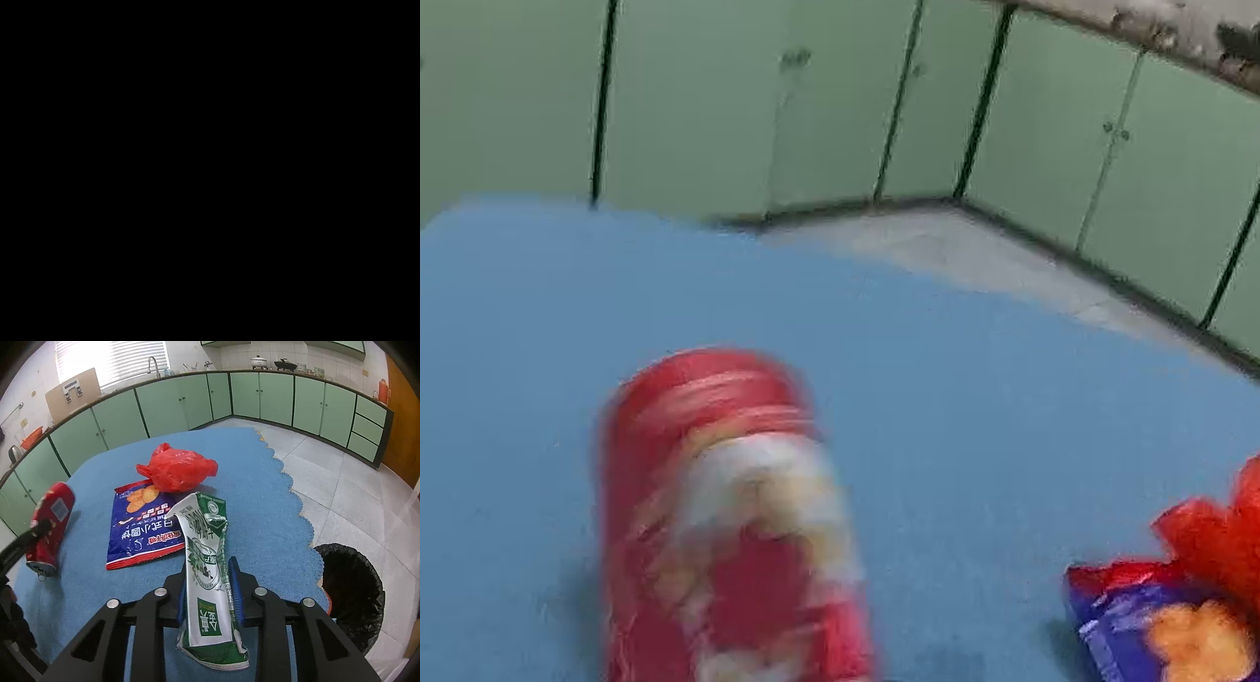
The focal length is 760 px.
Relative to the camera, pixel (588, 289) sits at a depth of 0.34 m.
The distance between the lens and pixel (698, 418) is 0.14 m.
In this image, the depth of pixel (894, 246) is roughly 2.07 m.
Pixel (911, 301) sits 0.40 m from the camera.
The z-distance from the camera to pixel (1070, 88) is 2.16 m.
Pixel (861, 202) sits 2.21 m from the camera.
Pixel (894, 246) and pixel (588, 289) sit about 1.77 m from each other.
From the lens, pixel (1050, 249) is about 2.33 m away.
